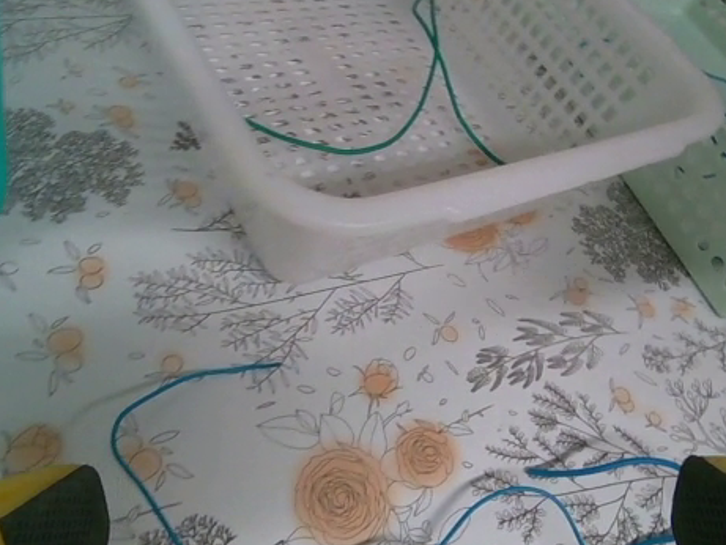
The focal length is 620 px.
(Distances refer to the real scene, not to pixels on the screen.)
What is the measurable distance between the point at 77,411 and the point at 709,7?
64.0 cm

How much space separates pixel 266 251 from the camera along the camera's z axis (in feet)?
0.872

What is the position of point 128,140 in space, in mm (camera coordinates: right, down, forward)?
(-120, -67, 313)

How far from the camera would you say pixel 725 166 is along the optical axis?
34.4cm

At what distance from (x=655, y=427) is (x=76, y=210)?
30.4 centimetres

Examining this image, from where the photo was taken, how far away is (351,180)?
338 mm

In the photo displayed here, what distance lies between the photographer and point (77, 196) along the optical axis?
0.943 ft

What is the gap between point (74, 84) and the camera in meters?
0.323

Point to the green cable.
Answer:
(408,125)

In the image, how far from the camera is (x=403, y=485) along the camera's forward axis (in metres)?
0.257

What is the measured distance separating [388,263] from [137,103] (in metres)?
0.159

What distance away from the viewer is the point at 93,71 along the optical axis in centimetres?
33.2

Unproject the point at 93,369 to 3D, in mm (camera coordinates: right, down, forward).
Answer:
(-107, 39, 246)

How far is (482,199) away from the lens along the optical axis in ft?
0.702

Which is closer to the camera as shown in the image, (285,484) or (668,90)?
(285,484)

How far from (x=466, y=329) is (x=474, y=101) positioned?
0.568ft

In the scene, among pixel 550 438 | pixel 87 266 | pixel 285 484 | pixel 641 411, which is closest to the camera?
pixel 285 484

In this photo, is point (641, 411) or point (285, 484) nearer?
point (285, 484)
